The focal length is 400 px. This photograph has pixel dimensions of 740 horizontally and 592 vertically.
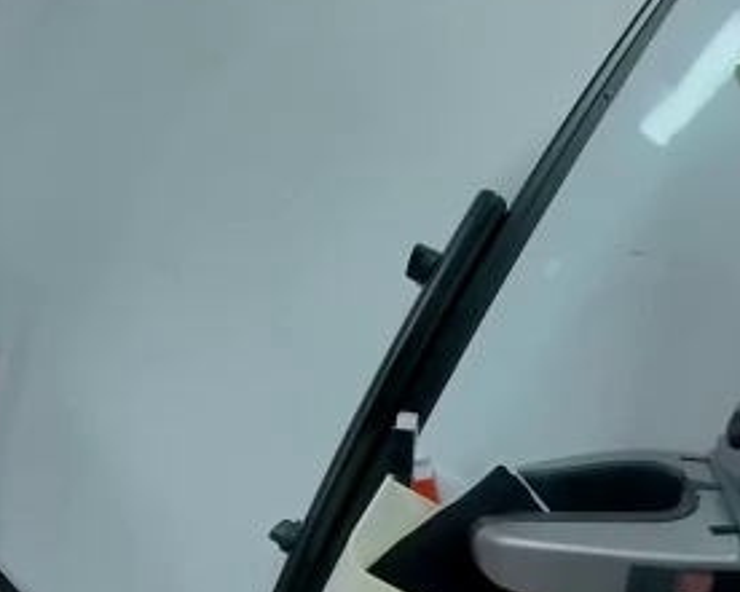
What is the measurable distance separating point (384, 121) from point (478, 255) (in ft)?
0.39

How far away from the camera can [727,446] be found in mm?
122

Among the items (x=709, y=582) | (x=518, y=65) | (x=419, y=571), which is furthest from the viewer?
(x=518, y=65)

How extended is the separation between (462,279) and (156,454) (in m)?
0.26

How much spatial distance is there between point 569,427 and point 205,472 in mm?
259

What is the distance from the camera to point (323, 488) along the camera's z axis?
9.58 inches

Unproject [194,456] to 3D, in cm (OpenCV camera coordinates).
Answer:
(-13.3, 10.9, 28.3)

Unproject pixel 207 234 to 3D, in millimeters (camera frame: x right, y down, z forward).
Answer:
(-117, -47, 310)

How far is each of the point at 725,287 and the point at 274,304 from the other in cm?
30.6

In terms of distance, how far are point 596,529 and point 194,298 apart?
29.3cm

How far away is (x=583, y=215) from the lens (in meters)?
0.24

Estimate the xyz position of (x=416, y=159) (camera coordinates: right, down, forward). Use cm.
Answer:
(2.8, -9.2, 27.9)

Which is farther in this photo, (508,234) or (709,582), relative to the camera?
(508,234)

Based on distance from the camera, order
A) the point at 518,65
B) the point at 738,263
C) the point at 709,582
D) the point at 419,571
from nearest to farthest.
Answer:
the point at 709,582, the point at 419,571, the point at 738,263, the point at 518,65

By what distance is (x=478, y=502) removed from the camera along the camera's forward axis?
14.4 cm

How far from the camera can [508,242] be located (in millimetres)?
251

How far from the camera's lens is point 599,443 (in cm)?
21.4

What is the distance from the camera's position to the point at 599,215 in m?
0.24

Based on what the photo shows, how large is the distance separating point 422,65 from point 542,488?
0.960 ft

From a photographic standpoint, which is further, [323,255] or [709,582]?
[323,255]

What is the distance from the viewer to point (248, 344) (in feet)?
0.94

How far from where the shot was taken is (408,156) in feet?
0.92

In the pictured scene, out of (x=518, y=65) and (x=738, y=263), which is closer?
(x=738, y=263)
